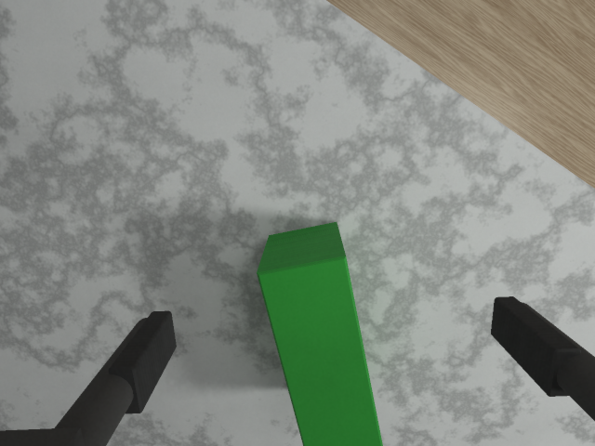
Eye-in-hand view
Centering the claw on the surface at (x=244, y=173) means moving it 4.7 cm to the left and 3.2 cm up.
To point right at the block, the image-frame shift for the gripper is down.
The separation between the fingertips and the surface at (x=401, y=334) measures 18.1 cm.
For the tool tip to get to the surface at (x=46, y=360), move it 21.6 cm to the left, 12.1 cm down and 15.0 cm forward.
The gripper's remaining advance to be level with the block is 7.3 cm.
